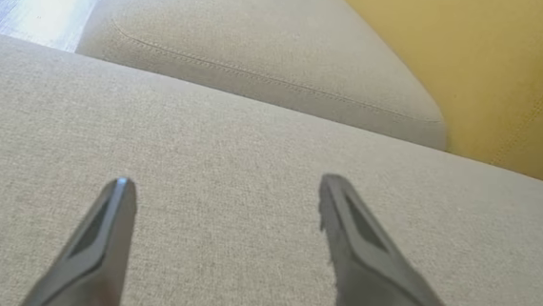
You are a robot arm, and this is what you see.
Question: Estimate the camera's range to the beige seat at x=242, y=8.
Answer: About 72.0 centimeters

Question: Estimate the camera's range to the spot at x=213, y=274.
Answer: About 24.0 centimeters

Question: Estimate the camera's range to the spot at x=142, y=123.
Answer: About 33.3 centimeters

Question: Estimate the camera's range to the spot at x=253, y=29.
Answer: About 67.2 centimeters

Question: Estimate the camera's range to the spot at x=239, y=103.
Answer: About 44.5 centimeters

